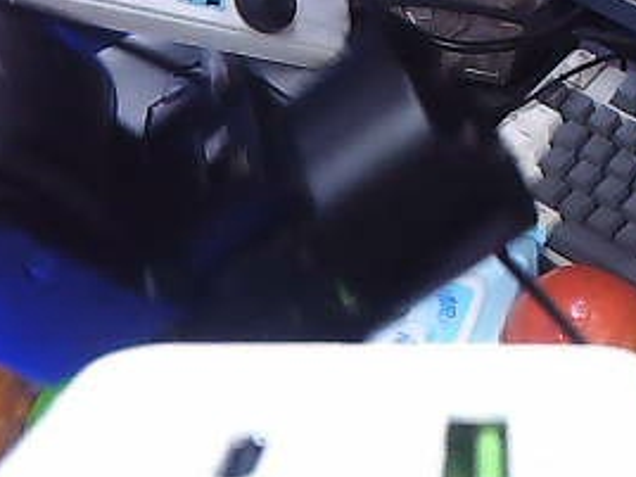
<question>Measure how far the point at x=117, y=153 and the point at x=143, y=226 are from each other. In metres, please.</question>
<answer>About 0.022m apart.</answer>
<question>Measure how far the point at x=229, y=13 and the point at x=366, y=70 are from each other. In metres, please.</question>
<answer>About 0.453m apart.</answer>
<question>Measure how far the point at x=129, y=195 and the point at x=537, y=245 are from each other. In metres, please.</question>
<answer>About 0.363m apart.</answer>
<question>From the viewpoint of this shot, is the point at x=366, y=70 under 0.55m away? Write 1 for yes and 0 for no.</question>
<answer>1</answer>
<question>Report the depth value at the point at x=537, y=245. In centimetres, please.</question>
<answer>Looks like 58.8cm.</answer>
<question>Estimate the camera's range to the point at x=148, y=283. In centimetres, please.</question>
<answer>The depth is 25.2cm.</answer>
